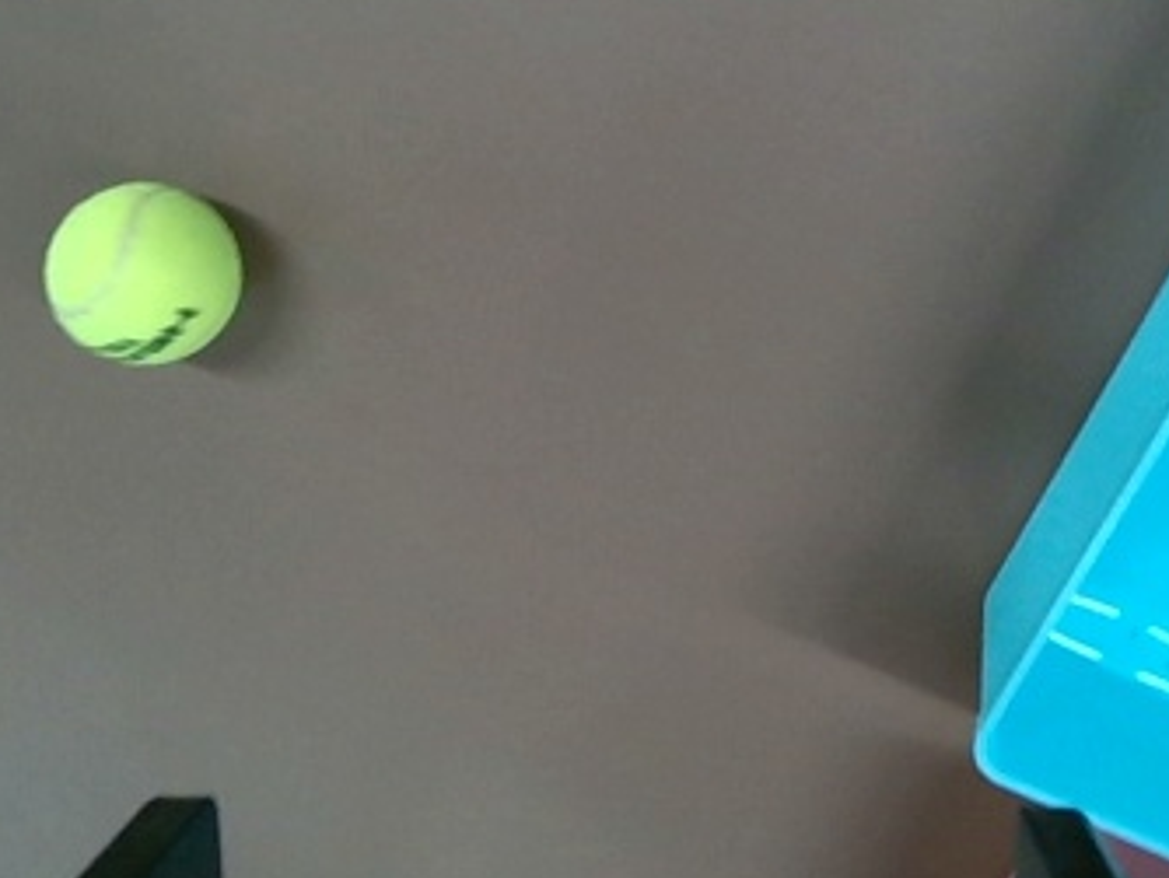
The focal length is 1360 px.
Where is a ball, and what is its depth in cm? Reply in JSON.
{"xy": [145, 274], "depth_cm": 46.5}
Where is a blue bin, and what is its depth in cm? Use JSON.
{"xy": [1167, 515], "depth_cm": 51.4}
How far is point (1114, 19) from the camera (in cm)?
46.7
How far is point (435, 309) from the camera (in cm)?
51.5
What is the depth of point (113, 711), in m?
0.57
